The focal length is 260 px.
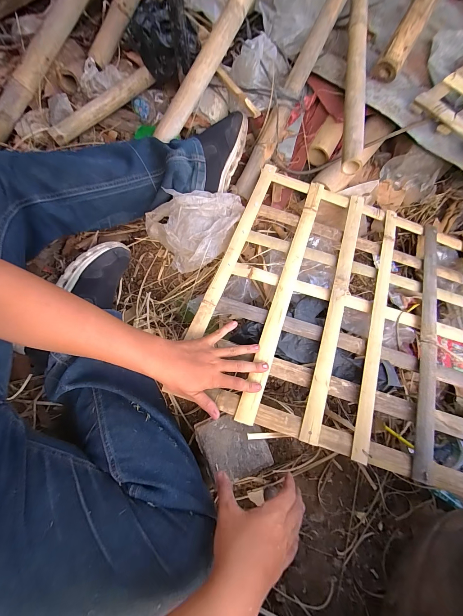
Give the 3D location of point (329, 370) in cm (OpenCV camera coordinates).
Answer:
(16.2, 10.3, 42.8)

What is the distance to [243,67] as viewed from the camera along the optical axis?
1.923 ft

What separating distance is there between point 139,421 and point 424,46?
45.24 inches

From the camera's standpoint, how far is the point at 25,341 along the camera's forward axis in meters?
0.303

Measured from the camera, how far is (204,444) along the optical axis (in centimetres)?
39.7

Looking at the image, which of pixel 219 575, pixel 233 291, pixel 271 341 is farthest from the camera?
pixel 233 291

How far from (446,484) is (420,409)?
4.14 inches

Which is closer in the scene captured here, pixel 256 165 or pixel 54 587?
pixel 54 587

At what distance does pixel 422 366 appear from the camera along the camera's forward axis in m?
0.451

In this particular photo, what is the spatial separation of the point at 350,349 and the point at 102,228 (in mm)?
551

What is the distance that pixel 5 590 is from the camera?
10.57 inches

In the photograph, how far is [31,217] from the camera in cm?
44.1

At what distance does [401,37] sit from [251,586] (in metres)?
1.054

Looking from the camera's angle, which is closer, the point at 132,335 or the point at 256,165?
the point at 132,335

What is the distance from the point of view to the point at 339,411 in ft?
1.543

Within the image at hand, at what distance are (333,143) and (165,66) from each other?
44.1cm

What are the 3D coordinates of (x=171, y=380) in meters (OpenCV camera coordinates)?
(-0.085, 0.103, 0.367)

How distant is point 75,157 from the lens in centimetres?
47.7

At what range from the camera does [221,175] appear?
0.598 m

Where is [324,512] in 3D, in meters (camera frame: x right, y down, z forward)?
(0.150, 0.331, 0.417)

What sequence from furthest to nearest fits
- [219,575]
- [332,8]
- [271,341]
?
[332,8]
[271,341]
[219,575]

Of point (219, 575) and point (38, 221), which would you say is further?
point (38, 221)

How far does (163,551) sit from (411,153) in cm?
86.8
